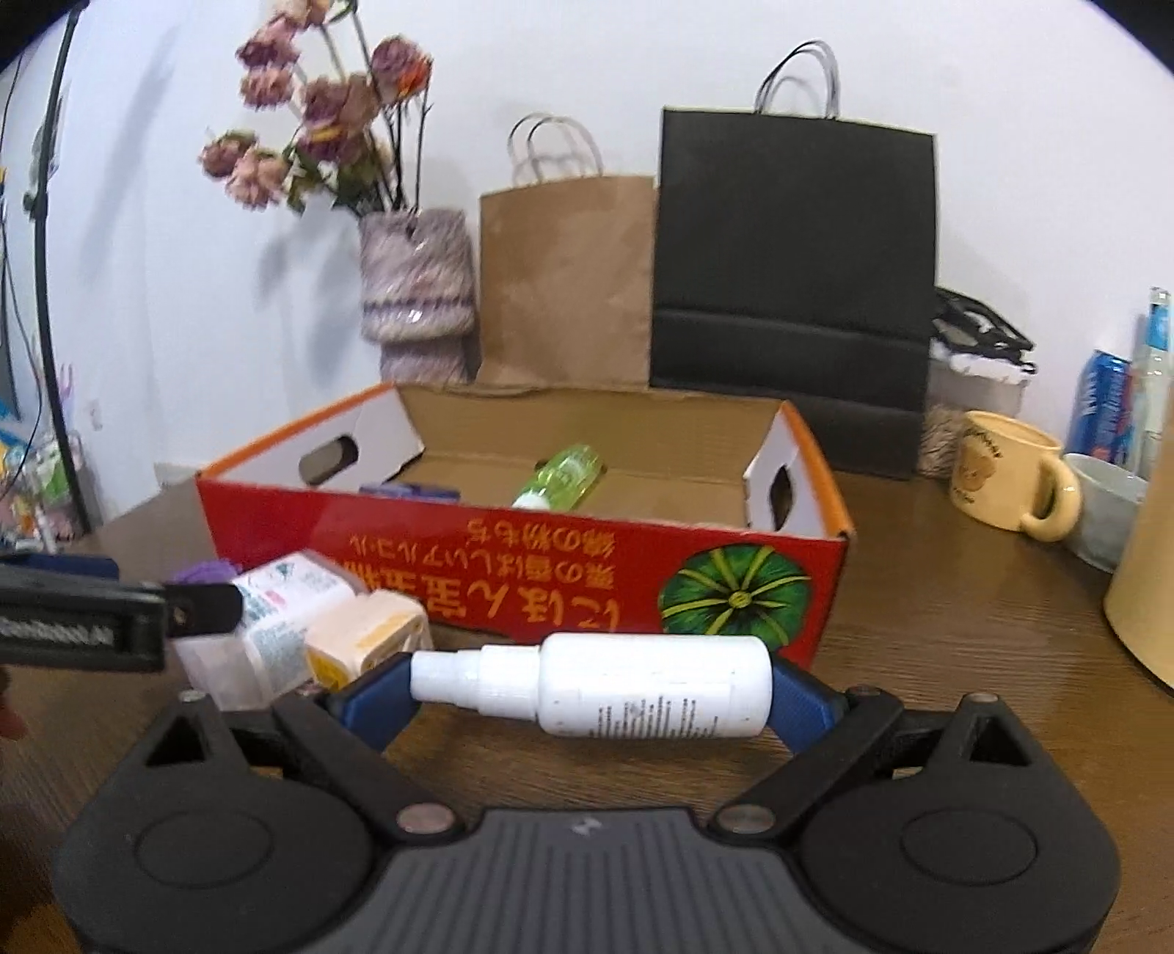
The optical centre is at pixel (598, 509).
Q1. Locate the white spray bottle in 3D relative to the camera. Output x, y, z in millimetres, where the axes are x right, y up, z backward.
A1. (8, -35, -123)

